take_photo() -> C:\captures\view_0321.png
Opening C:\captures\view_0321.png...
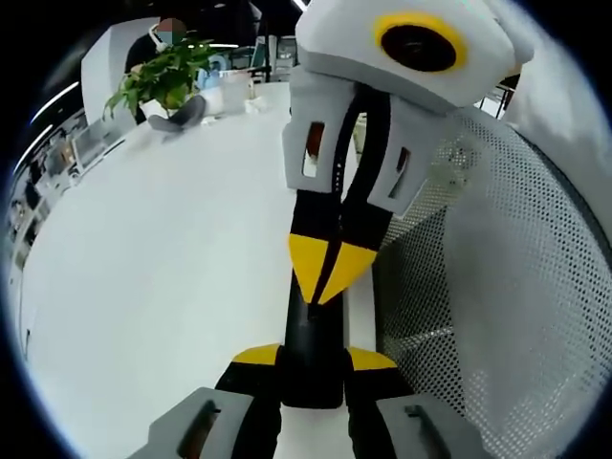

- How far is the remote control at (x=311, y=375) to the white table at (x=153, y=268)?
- 7.0 inches
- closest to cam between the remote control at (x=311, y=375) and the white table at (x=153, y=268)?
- the remote control
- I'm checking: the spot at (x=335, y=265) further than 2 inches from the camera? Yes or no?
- yes
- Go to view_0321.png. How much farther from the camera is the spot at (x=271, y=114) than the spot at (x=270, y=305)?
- 11.8 inches
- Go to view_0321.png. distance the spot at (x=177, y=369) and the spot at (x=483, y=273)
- 9.9 inches
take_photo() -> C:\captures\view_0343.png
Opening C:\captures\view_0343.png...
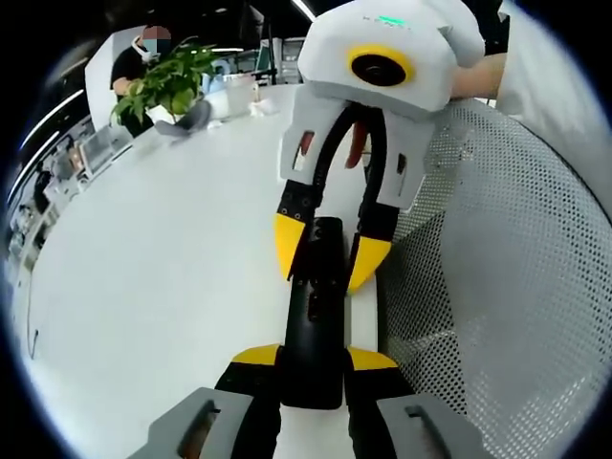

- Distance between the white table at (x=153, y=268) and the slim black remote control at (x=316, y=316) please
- 7.1 inches
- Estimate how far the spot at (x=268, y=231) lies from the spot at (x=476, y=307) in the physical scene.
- 7.8 inches
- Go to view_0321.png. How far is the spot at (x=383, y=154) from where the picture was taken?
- 3.5 inches
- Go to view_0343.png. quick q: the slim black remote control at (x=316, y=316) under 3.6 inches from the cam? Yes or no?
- no
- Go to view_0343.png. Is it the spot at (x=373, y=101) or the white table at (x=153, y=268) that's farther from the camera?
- the white table at (x=153, y=268)
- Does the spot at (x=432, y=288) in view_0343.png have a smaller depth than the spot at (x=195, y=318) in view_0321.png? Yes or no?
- no
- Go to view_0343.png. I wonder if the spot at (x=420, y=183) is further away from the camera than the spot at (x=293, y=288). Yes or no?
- no
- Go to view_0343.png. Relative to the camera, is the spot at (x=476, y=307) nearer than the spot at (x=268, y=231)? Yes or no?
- yes
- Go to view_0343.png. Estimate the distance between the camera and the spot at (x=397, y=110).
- 3.5 inches
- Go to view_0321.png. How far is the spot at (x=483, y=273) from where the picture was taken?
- 4.9 inches
